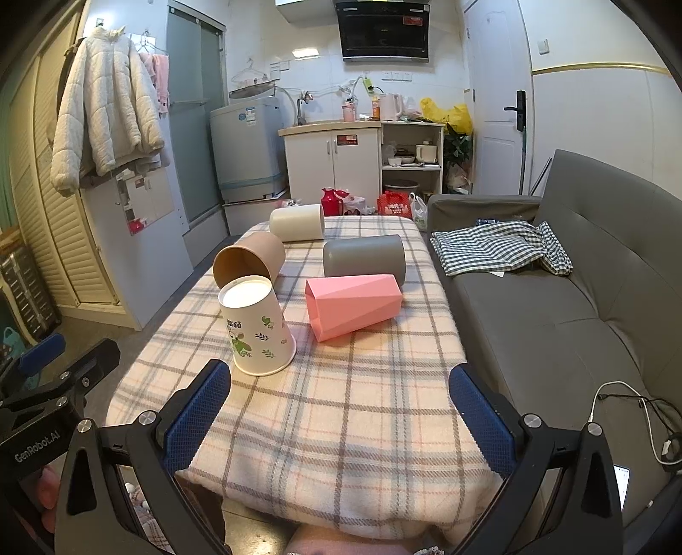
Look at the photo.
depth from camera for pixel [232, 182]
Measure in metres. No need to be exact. 1.8
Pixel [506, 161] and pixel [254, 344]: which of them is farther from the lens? pixel [506, 161]
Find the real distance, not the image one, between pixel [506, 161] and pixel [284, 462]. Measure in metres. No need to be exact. 1.8
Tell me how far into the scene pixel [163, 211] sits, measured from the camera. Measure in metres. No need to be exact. 1.2
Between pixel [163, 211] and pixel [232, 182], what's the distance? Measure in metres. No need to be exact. 0.7
